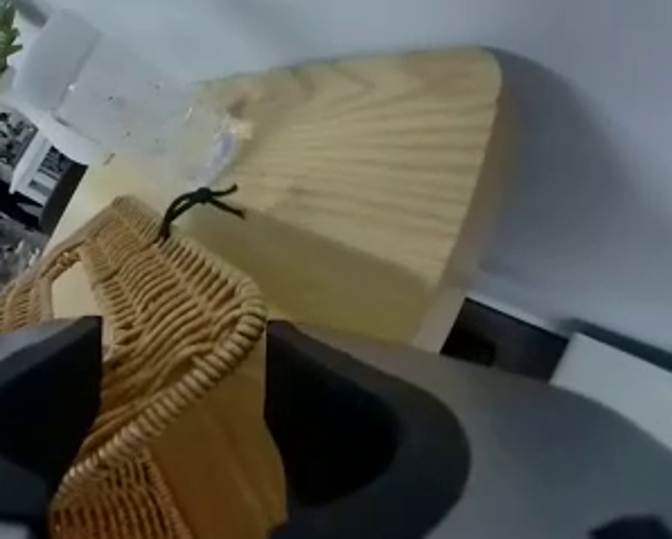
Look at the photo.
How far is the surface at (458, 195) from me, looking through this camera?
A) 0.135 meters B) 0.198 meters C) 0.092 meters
A
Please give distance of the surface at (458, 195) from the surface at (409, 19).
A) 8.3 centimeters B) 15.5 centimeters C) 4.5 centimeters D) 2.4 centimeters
A
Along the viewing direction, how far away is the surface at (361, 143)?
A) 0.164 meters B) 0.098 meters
A
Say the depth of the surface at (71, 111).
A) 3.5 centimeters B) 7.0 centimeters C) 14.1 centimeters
C
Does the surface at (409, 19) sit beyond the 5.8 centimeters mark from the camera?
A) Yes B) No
A
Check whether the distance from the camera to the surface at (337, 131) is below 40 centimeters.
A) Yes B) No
A
